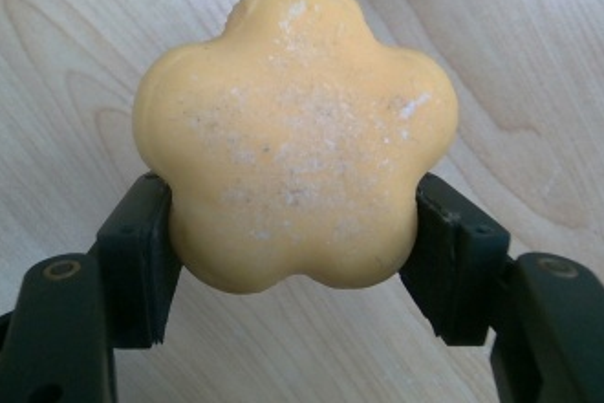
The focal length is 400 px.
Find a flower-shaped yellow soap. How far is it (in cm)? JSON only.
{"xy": [297, 116], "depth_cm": 6.9}
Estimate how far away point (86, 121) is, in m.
0.134
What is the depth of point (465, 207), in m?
0.077
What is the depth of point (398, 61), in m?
0.073
